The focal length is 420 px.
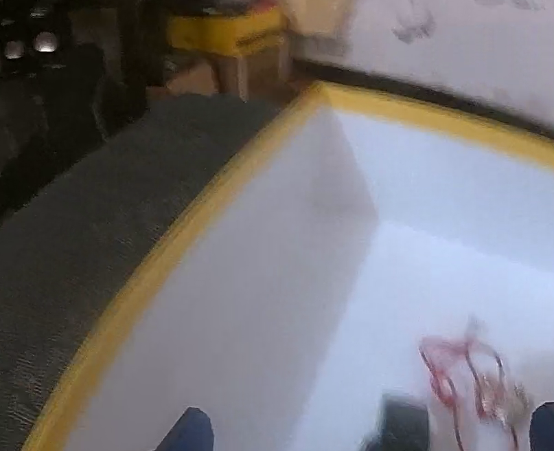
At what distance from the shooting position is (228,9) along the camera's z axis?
1.120 meters

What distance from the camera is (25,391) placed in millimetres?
229

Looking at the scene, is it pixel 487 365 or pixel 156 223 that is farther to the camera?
pixel 156 223

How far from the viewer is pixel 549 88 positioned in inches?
49.11

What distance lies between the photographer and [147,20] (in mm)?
1219

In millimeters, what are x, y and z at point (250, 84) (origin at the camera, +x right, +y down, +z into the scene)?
(-100, -465, 1339)

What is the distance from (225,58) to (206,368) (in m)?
1.140

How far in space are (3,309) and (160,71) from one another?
1056mm

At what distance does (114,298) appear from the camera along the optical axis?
0.945 ft

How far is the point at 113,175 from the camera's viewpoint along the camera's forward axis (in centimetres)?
41.0

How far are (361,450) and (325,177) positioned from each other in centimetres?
20.5

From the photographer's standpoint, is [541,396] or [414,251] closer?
[541,396]

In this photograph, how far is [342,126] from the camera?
29.6cm

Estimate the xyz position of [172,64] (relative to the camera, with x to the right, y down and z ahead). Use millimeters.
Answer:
(-338, -501, 1219)

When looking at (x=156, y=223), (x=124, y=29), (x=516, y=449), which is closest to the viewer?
(x=516, y=449)

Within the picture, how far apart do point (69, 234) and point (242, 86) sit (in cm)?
106.2

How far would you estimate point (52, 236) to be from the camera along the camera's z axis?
1.130ft

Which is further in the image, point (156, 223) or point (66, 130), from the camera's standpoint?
point (66, 130)

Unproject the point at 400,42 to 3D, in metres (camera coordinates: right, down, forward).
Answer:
(0.429, -0.711, 1.450)

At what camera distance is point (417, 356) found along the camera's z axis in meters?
0.241

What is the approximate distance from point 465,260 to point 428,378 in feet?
0.370

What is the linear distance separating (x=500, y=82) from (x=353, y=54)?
58.0cm

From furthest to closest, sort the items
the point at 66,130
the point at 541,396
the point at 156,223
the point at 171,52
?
the point at 171,52, the point at 66,130, the point at 156,223, the point at 541,396
